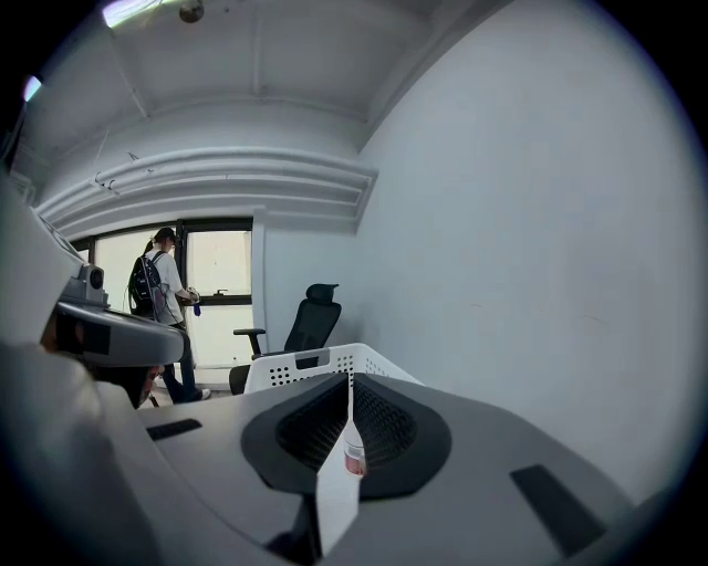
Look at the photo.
What is the distance between the camera and the spot at pixel [448, 150] in centimeters?
Answer: 62.1 cm.
Next: depth of the spot at pixel [241, 345] minus depth of the spot at pixel [414, 278]. [centimeters]
Answer: 68.6 cm.
Judging from the image, how far is the spot at pixel [414, 278] from the spot at pixel [423, 299] in centimeters?
Answer: 13.7 cm.
Tell me which of the spot at pixel [259, 279] and the spot at pixel [292, 390] is more distant from the lens.
Answer: The spot at pixel [259, 279].
In this image, is the spot at pixel [423, 299] over 50 cm away from the camera?
Answer: Yes.
